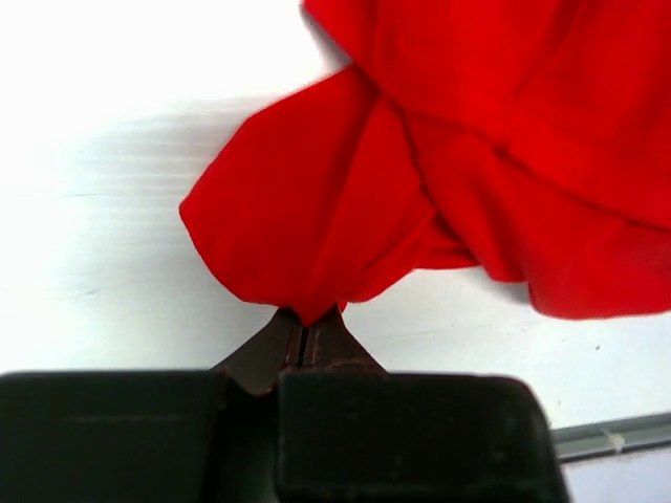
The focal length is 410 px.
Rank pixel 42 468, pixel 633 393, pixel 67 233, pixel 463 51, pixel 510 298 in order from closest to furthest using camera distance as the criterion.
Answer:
pixel 42 468
pixel 463 51
pixel 67 233
pixel 510 298
pixel 633 393

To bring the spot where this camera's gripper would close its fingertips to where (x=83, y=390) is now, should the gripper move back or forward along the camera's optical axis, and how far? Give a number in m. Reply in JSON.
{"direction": "back", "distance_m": 0.116}

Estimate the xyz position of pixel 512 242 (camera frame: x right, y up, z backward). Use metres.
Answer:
(0.081, 0.006, -0.180)

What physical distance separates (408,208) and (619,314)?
0.147 m

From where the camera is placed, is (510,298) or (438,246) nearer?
(438,246)

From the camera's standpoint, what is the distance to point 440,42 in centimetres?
14.2

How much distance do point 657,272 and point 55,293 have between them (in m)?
0.289

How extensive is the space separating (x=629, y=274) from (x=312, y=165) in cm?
16.8

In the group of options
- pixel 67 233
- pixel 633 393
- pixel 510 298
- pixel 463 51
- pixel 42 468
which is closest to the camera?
pixel 42 468

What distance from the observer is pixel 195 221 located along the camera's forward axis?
0.163 m

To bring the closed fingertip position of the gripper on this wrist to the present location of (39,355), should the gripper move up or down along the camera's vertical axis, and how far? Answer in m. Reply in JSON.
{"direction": "down", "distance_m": 0.030}

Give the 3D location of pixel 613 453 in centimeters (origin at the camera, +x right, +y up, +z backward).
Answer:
(20.9, -14.4, -29.7)

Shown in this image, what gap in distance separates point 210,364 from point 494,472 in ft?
0.648

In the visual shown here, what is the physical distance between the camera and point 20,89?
0.477ft

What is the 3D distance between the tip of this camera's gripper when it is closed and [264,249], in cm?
3.1

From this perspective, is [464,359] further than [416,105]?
Yes

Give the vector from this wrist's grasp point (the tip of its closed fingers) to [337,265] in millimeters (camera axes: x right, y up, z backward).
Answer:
(9, 13, -17)

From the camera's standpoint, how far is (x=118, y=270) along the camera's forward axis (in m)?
0.180

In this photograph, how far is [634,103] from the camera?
0.555ft

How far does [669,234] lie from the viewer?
192 mm

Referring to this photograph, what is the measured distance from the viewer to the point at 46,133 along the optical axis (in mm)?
153

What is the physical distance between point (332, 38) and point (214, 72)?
46mm

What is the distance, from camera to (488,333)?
0.763 ft

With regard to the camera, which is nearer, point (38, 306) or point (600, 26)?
point (600, 26)

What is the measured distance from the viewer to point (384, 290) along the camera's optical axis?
19.4cm

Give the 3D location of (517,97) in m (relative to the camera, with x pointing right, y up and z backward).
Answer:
(0.076, 0.063, -0.163)

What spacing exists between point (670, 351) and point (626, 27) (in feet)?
0.704
